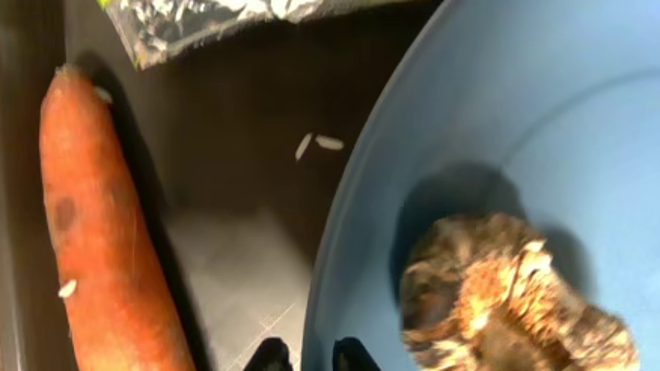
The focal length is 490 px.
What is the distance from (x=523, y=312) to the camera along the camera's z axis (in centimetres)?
10.4

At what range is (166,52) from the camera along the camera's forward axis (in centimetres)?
10.5

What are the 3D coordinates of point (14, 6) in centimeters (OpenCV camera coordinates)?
(-7.5, -4.2, 11.2)

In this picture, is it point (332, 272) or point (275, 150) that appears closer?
point (332, 272)

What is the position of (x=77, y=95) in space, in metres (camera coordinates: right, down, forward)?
(-0.056, -0.020, 0.107)

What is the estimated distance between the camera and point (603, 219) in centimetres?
12.6

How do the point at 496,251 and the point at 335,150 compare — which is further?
the point at 335,150

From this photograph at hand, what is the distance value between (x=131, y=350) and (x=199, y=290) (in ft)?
0.080

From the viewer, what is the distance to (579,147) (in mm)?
121

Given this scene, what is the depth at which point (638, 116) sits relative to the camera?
122mm

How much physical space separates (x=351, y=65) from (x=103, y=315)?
0.272ft

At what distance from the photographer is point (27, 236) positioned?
12.0 cm

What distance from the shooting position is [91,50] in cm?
11.6

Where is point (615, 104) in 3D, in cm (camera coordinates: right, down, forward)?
(6.9, -2.0, 12.1)

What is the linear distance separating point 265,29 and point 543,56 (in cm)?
6.5

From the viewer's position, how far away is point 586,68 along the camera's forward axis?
0.380 feet

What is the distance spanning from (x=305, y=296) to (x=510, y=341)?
0.052m

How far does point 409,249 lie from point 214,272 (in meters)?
0.051

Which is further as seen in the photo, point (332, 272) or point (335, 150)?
point (335, 150)

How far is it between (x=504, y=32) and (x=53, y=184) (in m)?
0.103

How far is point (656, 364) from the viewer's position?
134mm
